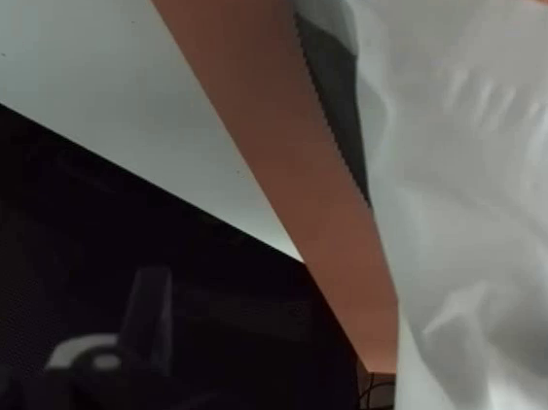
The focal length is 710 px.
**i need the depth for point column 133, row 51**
roughly 38.1 centimetres

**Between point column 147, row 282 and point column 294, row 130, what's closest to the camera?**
point column 147, row 282

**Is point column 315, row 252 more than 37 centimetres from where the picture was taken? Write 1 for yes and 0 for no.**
0

